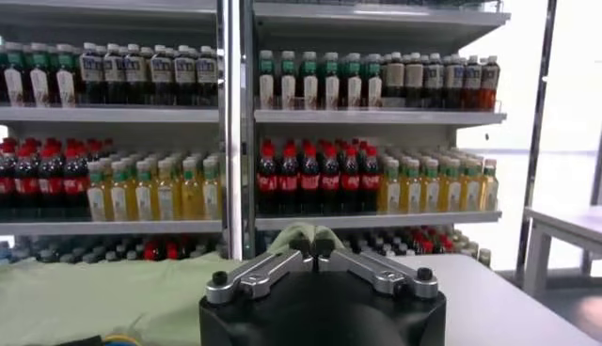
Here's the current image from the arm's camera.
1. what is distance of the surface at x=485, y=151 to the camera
154.1 cm.
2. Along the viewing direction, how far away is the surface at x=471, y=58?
108.6 cm.
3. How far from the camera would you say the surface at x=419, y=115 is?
105.2 cm.
